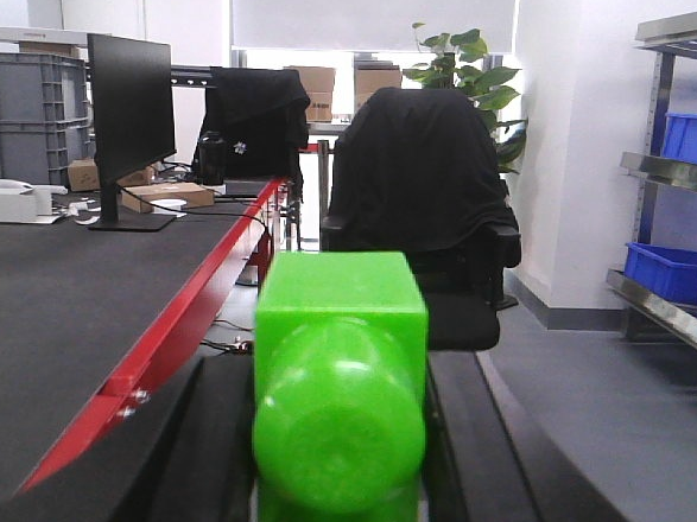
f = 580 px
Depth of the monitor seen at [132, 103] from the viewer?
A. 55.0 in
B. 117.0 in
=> A
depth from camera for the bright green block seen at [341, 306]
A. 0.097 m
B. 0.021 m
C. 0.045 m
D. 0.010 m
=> A
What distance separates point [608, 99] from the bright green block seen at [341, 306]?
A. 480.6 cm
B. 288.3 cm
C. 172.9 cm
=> B
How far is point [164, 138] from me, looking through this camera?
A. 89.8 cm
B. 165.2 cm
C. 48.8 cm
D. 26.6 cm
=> B
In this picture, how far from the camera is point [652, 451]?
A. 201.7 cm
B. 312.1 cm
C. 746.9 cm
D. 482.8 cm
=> A
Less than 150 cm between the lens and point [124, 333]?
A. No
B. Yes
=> B
